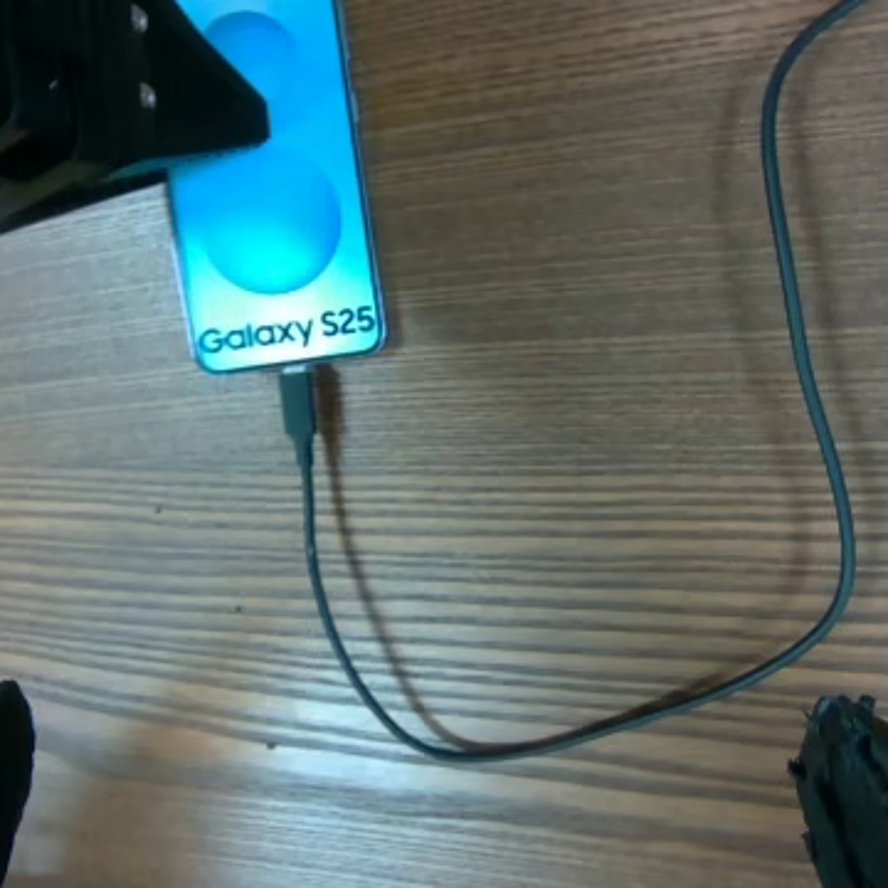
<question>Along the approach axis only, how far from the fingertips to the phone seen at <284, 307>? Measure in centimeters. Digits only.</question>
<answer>21.2</answer>
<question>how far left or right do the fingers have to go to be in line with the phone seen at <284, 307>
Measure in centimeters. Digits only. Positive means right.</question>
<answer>-4.9</answer>
